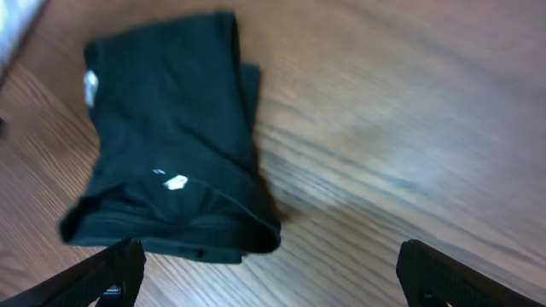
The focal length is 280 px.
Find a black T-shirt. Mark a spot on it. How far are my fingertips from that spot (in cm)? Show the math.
Where the fingertips would meet: at (269, 253), depth ≈ 9.5 cm
Black T-shirt: at (175, 195), depth ≈ 20.6 cm
Ahead = object depth − fingertip depth = 20.6 − 9.5 = 11.1 cm
Right of the fingertips ≈ -7.1 cm
Down from the fingertips ≈ -0.2 cm
Total distance = √(ahead² + right² + down²) = √(11.1² + (-7.1)² + (-0.2)²) = 13.2 cm
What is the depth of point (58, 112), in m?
0.281
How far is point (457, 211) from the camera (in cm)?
18.1
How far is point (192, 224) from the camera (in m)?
0.203
